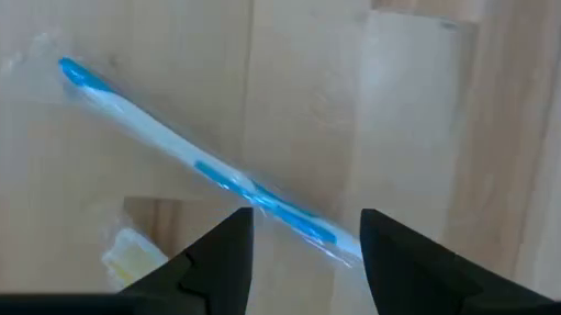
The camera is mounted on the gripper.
Question: Distance of the blue toothbrush at <197, 166> from the lens? Answer in a sentence.
Answer: The depth of the blue toothbrush at <197, 166> is 13.8 cm.

Question: What's the camera depth reading for the point at <258, 101>? Answer in a sentence.
Answer: From where the picture was taken, the point at <258, 101> is about 13.8 cm away.

Question: What distance separates the point at <288, 32> from the camera? Answer in a sentence.
Answer: Relative to the camera, the point at <288, 32> sits at a depth of 13.5 cm.

Question: What's the depth to the point at <376, 19>? Answer in a sentence.
Answer: In this image, the depth of the point at <376, 19> is roughly 13.6 cm.

Question: Along the viewing direction, how far away is the point at <545, 116>? Answer in a sentence.
Answer: The point at <545, 116> lies at roughly 14.7 cm from the camera.

